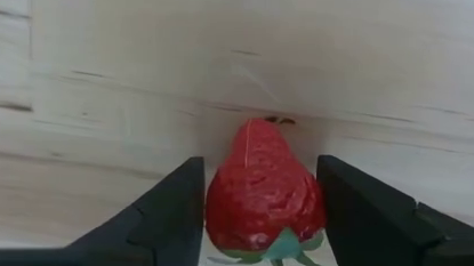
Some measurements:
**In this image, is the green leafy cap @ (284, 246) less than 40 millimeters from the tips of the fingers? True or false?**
true

